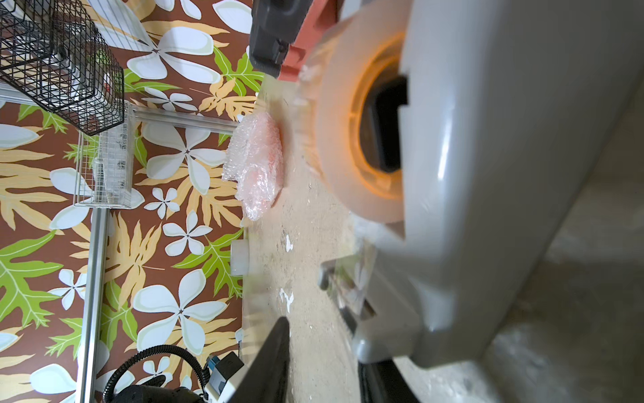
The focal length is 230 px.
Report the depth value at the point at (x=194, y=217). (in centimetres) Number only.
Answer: 79.0
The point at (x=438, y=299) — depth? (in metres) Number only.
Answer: 0.062
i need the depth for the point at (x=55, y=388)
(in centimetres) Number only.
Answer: 61.2
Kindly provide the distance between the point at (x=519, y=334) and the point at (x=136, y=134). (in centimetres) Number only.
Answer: 97.0
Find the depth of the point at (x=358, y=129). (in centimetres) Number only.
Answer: 5.1
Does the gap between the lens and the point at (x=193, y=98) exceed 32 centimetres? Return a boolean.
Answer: True
